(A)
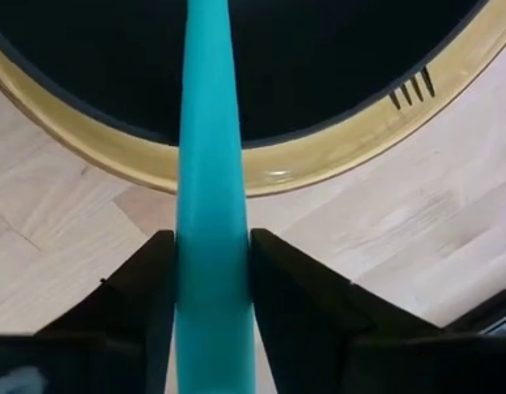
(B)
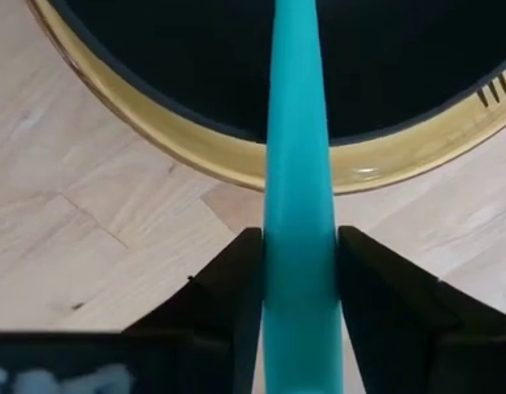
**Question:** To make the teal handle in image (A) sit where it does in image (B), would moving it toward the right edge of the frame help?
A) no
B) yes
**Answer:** B

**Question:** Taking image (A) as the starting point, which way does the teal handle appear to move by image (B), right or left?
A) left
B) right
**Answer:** B

